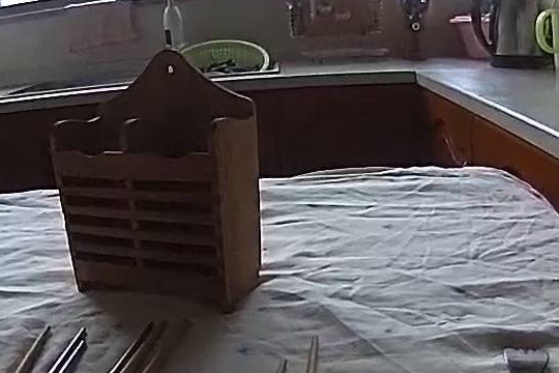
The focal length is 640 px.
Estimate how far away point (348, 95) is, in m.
1.544
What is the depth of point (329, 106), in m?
1.559
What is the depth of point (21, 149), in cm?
166.2
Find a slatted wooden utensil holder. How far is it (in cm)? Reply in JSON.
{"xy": [164, 201], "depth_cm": 45.5}
